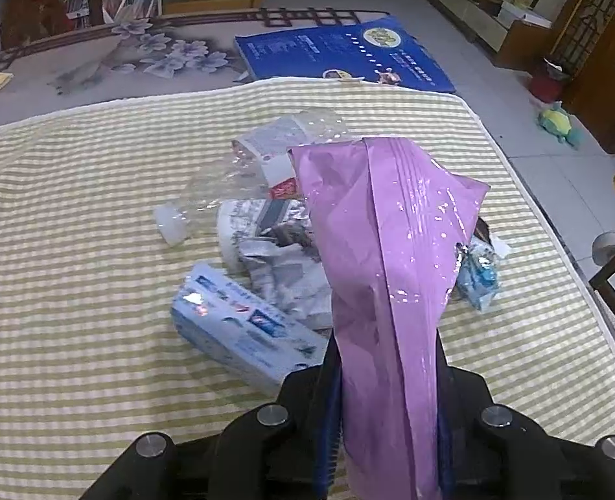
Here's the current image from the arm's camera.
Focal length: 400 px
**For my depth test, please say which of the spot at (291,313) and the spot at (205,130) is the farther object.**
the spot at (205,130)

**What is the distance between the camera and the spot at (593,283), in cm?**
66.8 centimeters

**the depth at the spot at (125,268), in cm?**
28.7 centimeters

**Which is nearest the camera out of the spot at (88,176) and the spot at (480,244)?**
the spot at (480,244)

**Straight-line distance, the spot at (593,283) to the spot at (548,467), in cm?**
82.1 centimeters

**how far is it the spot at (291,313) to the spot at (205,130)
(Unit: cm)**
23.1 centimeters

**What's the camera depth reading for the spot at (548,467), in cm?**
5.5 centimeters

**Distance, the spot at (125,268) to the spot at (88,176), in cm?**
11.6 centimeters

